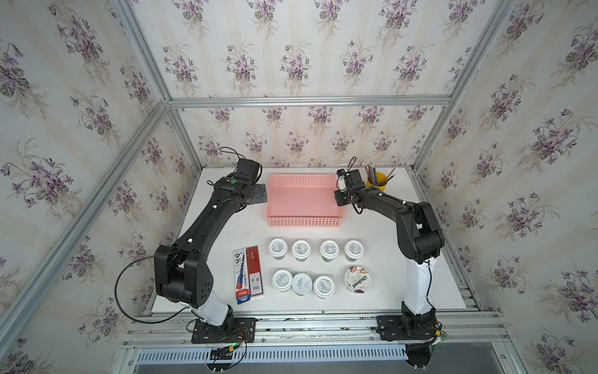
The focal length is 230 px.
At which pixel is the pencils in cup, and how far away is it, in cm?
(368, 167), 99.4 cm
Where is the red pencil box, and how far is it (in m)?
(254, 272), 0.860 m
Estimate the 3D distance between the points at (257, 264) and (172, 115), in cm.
73.0
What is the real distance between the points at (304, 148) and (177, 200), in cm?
66.7
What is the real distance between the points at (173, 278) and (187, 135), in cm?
81.7
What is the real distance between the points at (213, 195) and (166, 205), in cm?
55.4
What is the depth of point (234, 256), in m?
0.897
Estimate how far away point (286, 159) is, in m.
1.236
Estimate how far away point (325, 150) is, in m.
1.197
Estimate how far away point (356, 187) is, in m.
0.824
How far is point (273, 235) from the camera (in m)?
0.982
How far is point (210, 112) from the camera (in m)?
1.018
